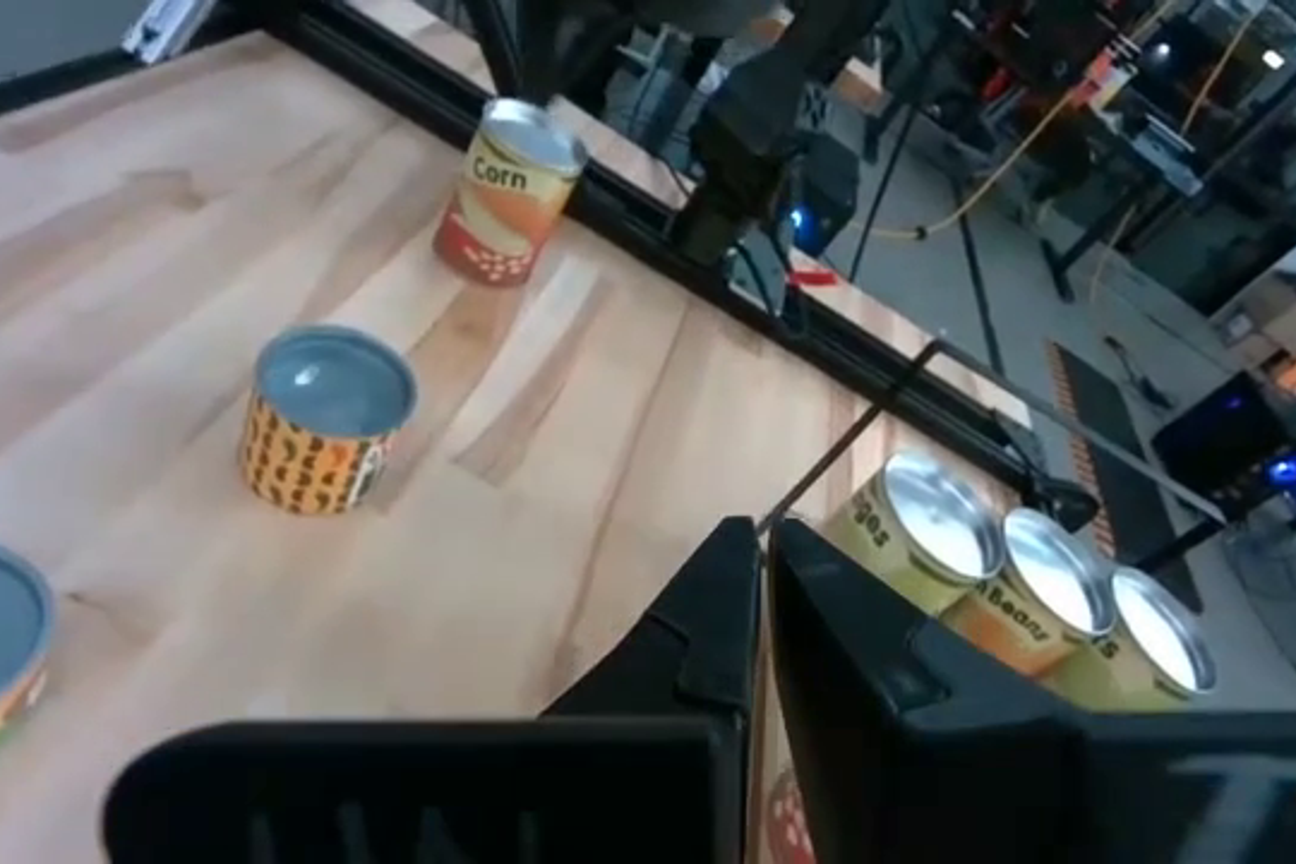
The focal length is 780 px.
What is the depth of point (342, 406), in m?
0.328
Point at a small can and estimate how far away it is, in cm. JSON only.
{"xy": [332, 397], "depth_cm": 32.8}
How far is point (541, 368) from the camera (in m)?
0.489
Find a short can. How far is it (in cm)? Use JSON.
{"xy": [913, 526], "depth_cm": 32.9}
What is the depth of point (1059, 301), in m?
4.218
